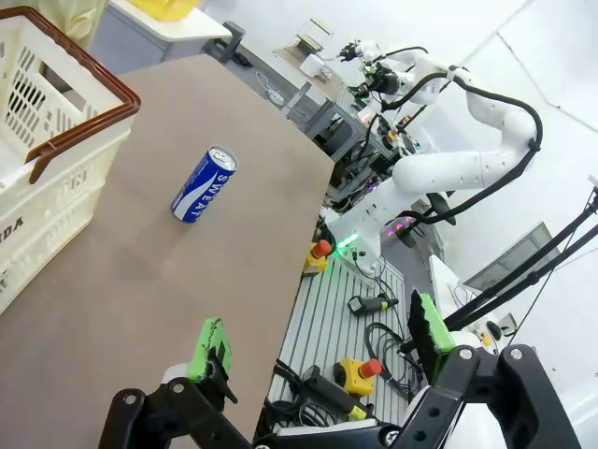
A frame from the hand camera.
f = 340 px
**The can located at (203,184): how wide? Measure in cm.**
5.0 cm

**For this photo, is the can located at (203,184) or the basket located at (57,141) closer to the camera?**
The basket

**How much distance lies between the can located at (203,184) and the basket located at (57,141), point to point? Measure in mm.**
280 mm

